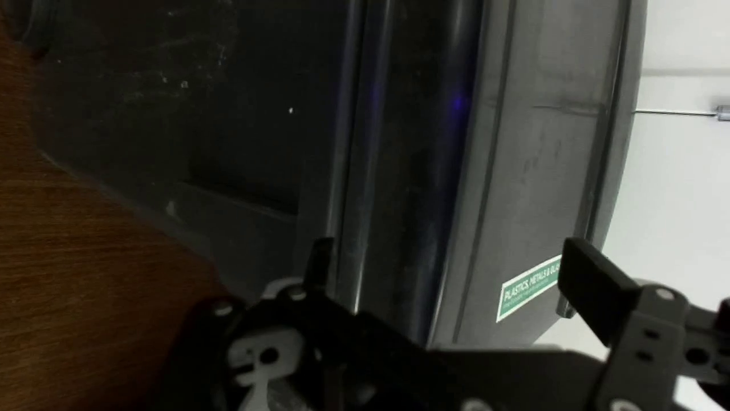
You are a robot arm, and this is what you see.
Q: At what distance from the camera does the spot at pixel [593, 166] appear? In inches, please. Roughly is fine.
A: 19 inches
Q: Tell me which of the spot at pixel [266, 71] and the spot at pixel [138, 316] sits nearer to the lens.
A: The spot at pixel [266, 71]
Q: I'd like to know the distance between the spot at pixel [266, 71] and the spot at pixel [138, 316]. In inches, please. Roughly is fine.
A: 47 inches
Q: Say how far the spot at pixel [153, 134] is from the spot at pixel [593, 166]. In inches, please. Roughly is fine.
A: 20 inches
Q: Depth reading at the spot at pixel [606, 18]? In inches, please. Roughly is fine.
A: 16 inches
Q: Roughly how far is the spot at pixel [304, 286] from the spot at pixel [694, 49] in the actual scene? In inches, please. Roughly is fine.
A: 27 inches
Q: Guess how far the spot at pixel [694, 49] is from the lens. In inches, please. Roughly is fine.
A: 23 inches
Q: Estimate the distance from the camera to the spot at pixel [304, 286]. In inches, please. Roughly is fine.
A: 5 inches
